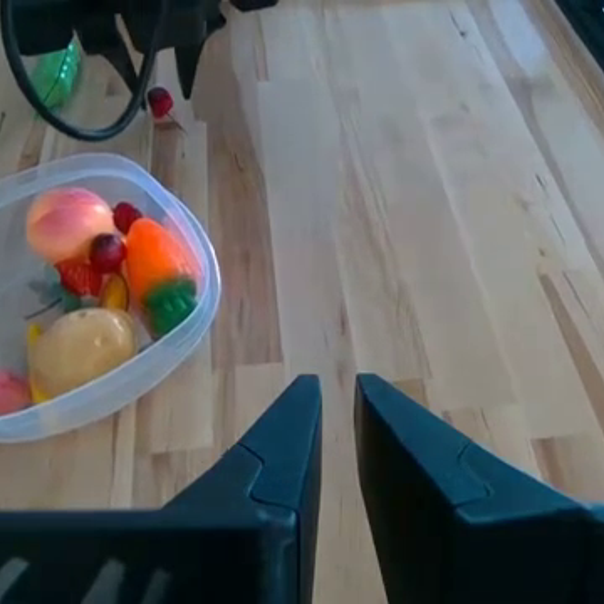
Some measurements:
Input: A curtain drawn across the picture starting from the left side would cover which first, the orange carrot or the pink ball at (x=67, y=215)?
Output: the pink ball
Input: If the pink ball at (x=67, y=215) had been mistakenly moved to exactly where the orange carrot is, which way would it need to go back in the image, left or right?
Output: left
Input: If y increases upward from the bottom of the image, is the y of the pink ball at (x=67, y=215) minus the y of the tan ball at (x=83, y=346) negative or positive?
Output: positive
